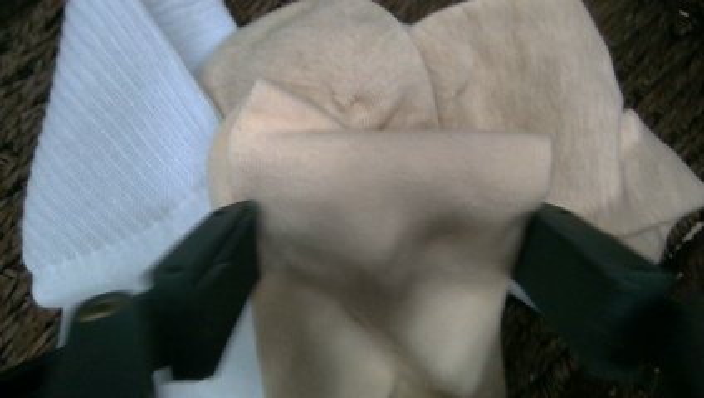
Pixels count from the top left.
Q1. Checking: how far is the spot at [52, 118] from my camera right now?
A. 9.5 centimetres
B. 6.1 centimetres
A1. A. 9.5 centimetres

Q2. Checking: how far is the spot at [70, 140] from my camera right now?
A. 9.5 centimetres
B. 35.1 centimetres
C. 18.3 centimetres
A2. A. 9.5 centimetres

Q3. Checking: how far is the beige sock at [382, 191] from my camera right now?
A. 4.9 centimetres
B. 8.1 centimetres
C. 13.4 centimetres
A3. B. 8.1 centimetres

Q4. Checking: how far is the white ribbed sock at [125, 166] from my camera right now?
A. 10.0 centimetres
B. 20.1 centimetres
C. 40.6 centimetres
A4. A. 10.0 centimetres

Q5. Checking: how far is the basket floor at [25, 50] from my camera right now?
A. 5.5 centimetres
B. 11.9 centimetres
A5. B. 11.9 centimetres

